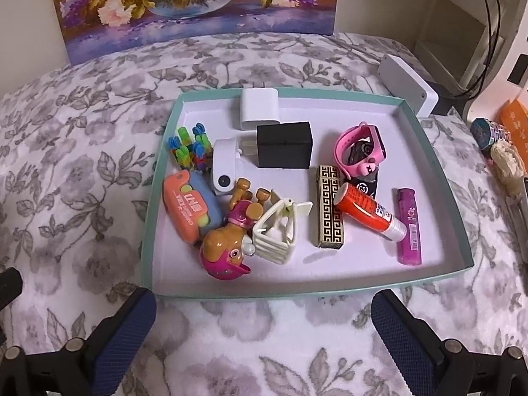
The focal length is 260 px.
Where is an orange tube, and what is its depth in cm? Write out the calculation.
Location: (360, 206)
Opposite edges: (363, 225), (378, 203)
Size in the image = sqrt((378 - 363)^2 + (225 - 203)^2) = 27 px
True size: about 2.2 cm
Distance from the camera = focal length * true size / size in the image = 260 * 2.2 / 27 = 21.2 cm
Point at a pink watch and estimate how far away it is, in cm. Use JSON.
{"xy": [365, 130], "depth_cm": 24.0}
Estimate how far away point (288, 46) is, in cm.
38.8
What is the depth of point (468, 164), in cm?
27.5
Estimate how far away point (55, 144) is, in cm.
28.8
